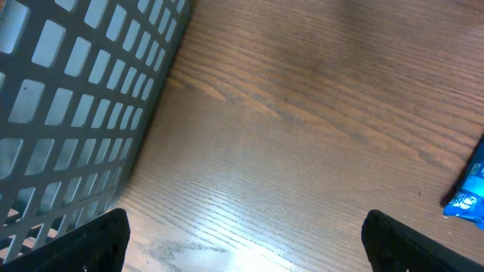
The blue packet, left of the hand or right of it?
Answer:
I'm going with right.
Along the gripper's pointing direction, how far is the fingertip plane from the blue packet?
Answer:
135 millimetres along the approach axis.
